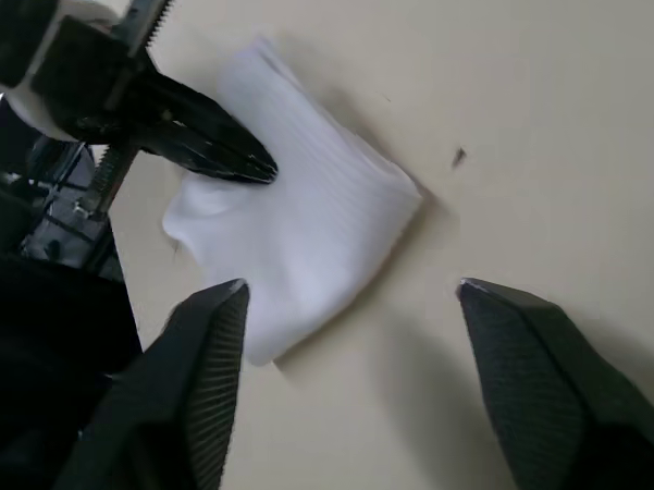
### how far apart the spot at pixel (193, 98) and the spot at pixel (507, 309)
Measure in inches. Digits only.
6.7

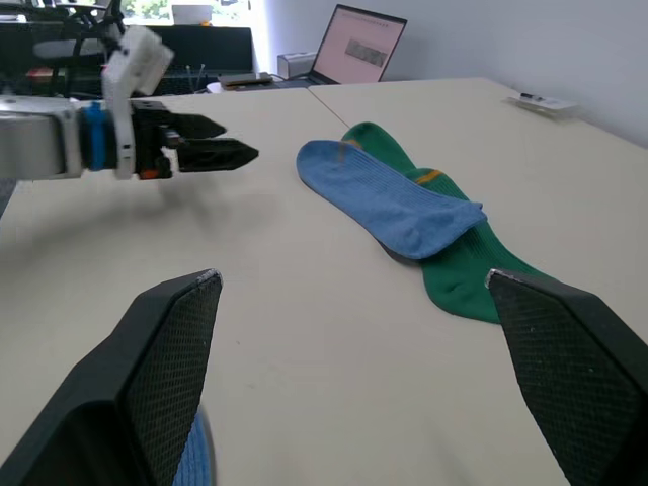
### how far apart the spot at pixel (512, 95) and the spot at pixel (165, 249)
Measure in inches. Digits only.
30.8

